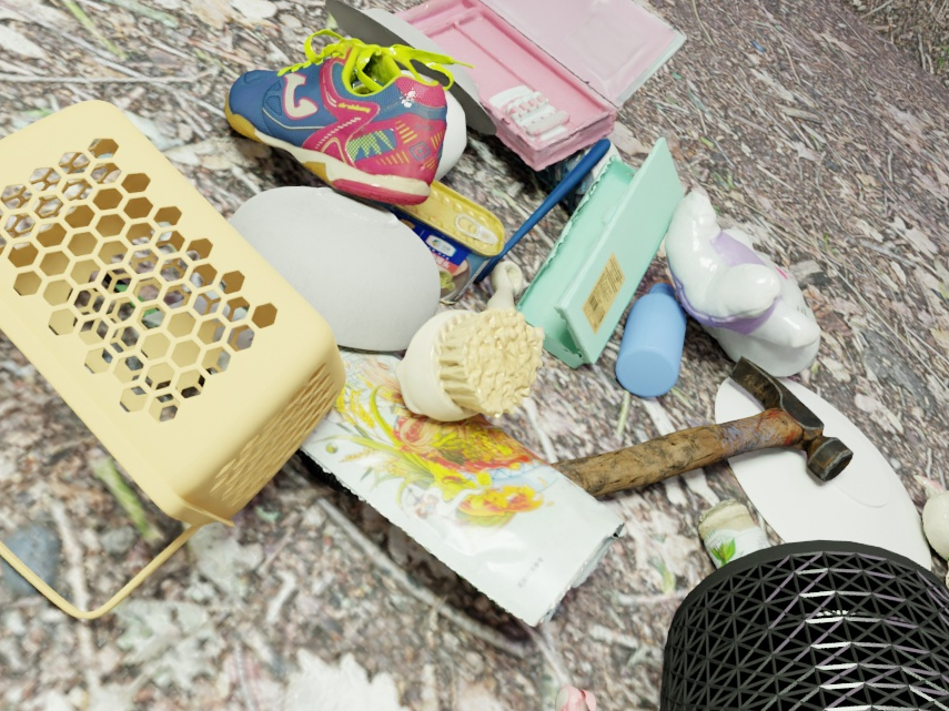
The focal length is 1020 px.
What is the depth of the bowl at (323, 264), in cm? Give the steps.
Edges: (265, 190), (406, 348)
True size across the line of sight ~ 12.7 cm
Size in the image = sqrt((406 - 265)**2 + (348 - 190)**2) = 212 px
Distance = focal length * true size / size in the image = 1020 * 12.7 / 212 = 61.1 cm
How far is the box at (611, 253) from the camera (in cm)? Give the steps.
Edges: (667, 144), (547, 350)
True size across the line of sight ~ 18.2 cm
Size in the image = sqrt((667 - 547)**2 + (350 - 144)**2) = 238 px
Distance = focal length * true size / size in the image = 1020 * 18.2 / 238 = 78.0 cm
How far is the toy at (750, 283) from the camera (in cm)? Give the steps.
Edges: (669, 225), (810, 365)
True size across the line of sight ~ 16.6 cm
Size in the image = sqrt((810 - 669)**2 + (365 - 225)**2) = 199 px
Distance = focal length * true size / size in the image = 1020 * 16.6 / 199 = 85.1 cm
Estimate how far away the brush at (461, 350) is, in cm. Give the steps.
Edges: (397, 383), (523, 281)
True size across the line of sight ~ 10.2 cm
Size in the image = sqrt((523 - 397)**2 + (383 - 281)**2) = 162 px
Distance = focal length * true size / size in the image = 1020 * 10.2 / 162 = 64.2 cm
